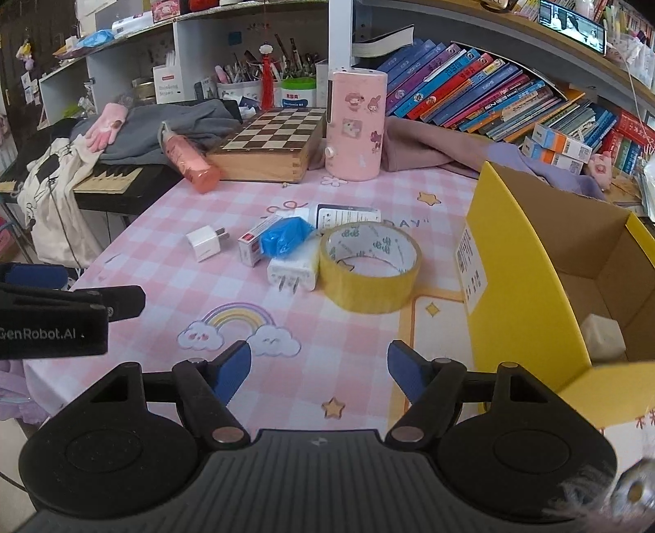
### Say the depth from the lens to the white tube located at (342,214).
It's 0.318 meters away.

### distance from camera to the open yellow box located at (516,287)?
0.173 meters.

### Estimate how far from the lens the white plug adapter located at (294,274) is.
Looks like 0.271 meters.

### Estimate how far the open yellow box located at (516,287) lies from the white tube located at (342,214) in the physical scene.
It's about 0.193 meters.

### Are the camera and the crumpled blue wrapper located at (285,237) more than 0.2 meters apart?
yes

